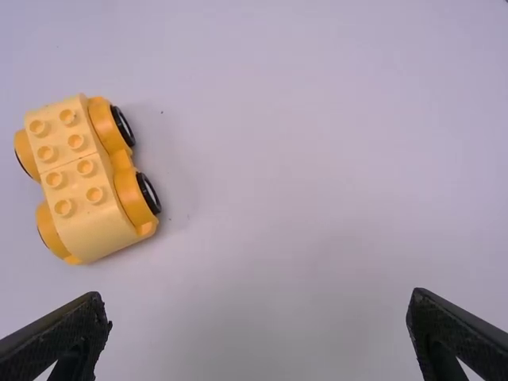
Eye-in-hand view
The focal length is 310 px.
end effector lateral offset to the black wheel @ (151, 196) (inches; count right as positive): -2.3
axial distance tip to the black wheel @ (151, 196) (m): 0.085
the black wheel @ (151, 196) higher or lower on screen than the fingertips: higher
